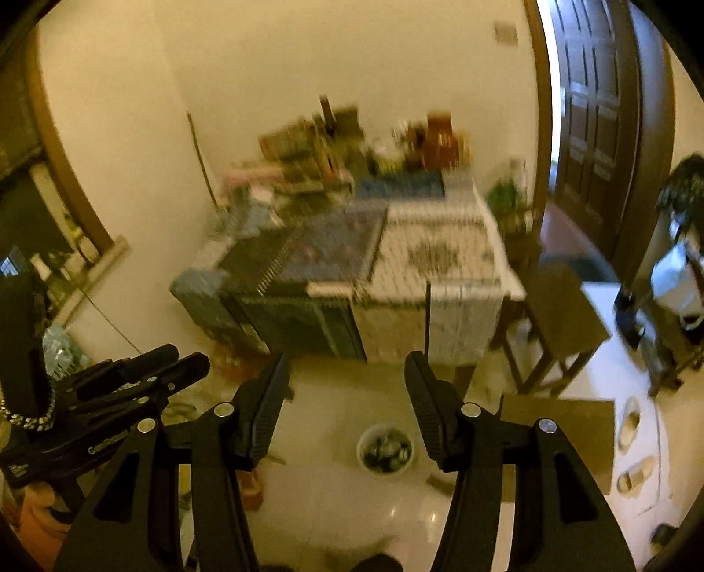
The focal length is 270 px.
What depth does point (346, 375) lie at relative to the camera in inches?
44.48

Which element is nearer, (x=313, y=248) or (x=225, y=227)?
(x=313, y=248)

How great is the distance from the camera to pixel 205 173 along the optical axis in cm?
115.8

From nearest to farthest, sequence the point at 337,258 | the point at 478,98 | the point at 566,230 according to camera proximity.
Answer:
the point at 337,258 → the point at 478,98 → the point at 566,230

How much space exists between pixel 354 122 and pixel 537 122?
0.700 meters

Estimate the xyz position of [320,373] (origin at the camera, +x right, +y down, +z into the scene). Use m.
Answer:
(-0.107, 0.363, 1.161)

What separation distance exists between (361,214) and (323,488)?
92.5cm

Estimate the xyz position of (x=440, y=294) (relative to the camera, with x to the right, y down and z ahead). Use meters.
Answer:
(0.148, 0.004, 0.400)

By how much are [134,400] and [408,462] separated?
80.8 cm

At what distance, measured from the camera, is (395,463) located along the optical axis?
735 millimetres

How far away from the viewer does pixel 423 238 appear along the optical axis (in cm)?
51.0

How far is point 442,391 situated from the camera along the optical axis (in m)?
0.095

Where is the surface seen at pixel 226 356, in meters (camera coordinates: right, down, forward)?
(-0.529, 0.294, 1.118)

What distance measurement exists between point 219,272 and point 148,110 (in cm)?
93.9

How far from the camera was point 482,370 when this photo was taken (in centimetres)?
98.6

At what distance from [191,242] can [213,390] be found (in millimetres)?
714

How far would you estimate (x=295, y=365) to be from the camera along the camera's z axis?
3.993ft

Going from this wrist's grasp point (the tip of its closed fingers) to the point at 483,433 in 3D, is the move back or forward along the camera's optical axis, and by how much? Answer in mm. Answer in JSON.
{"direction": "back", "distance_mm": 60}

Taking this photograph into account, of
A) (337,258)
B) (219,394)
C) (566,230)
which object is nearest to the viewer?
(337,258)

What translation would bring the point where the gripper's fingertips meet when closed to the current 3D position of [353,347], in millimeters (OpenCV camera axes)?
(18, 80, 428)

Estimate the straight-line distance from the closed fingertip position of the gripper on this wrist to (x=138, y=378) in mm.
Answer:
162

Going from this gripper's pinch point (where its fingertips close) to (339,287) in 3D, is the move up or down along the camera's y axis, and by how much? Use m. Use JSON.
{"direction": "up", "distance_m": 0.043}

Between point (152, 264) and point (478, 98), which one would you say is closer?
point (478, 98)

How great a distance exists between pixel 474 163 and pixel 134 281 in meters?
1.413

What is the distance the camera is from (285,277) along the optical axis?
1.719 feet

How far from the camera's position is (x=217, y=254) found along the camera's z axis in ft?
2.182

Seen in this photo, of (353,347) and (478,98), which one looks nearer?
(353,347)
